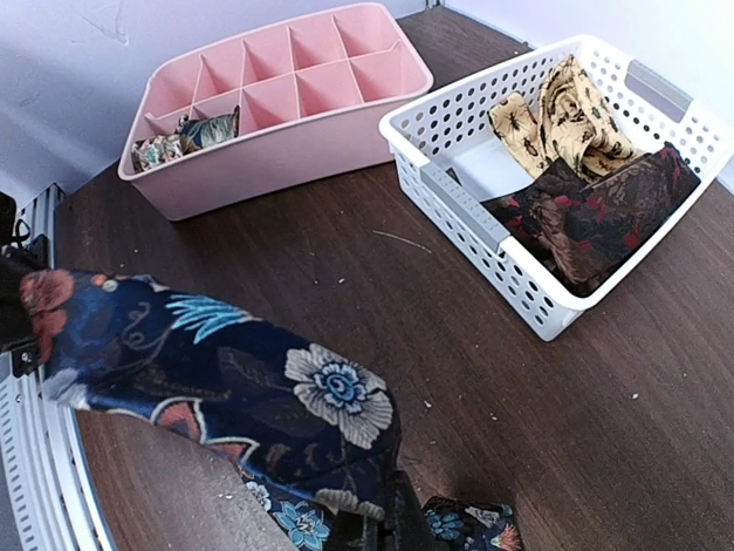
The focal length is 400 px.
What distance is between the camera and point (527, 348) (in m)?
0.28

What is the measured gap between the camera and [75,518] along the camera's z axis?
0.24 m

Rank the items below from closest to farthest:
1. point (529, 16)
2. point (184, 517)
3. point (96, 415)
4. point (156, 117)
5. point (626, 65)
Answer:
point (184, 517), point (96, 415), point (626, 65), point (156, 117), point (529, 16)

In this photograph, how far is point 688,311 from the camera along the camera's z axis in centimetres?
26.2

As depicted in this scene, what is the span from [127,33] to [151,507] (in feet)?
1.84

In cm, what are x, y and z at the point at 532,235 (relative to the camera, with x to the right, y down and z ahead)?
(13.5, -3.3, 30.6)

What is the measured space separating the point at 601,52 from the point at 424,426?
0.42m

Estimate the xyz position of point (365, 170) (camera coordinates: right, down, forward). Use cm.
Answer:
(-0.1, -10.3, 38.4)

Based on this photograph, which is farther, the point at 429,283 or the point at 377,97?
the point at 377,97

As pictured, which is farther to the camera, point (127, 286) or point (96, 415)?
point (96, 415)

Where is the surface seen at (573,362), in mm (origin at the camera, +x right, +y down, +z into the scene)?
(152, 65, 263)

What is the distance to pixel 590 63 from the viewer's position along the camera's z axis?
13.93 inches

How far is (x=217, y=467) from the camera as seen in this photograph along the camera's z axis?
0.857 ft

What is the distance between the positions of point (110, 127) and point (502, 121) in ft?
1.80

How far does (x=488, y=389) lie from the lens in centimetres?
26.5

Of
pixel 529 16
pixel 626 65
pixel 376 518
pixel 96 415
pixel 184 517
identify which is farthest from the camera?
pixel 529 16

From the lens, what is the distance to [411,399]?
0.27 metres

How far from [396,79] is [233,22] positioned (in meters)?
0.29

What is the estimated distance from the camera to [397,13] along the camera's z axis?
1.998ft

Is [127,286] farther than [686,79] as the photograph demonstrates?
No

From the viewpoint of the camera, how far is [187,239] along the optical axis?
14.77 inches

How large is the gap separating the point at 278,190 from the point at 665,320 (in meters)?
0.38

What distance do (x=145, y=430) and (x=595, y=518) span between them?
35.1 cm
